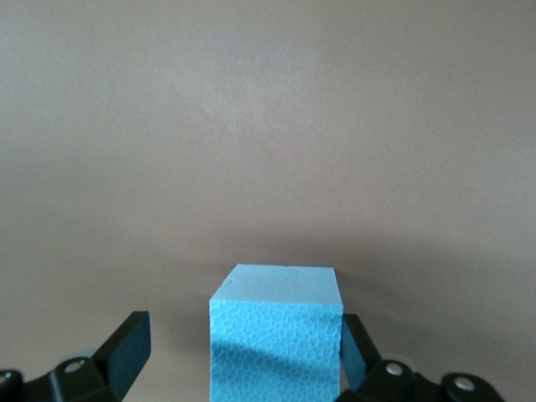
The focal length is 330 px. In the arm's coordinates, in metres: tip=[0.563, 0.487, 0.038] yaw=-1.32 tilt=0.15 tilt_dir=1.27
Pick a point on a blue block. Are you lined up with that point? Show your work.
Blue block: pixel (276, 335)
Going straight down, the gripper lands at: (248, 320)
Gap right in the image ≈ 0.016 m
Gap up in the image ≈ 0.002 m
Image right, in the arm's axes = (cos(yaw), sin(yaw)) = (cos(-1.32), sin(-1.32)) = (0.248, -0.969)
Image up, in the arm's axes = (-sin(yaw), cos(yaw)) = (0.969, 0.248)
Move = gap right × image right + gap up × image up = 0.016 × (0.248, -0.969) + 0.002 × (0.969, 0.248) = (0.006, -0.015) m
New position = tip + move = (0.563, 0.487) + (0.006, -0.015) = (0.569, 0.472) m
Distance to move = √(0.006² + (-0.015)²) = 0.016 m
Lined up (within 0.02 m)? 0.016 < 0.02, so yes
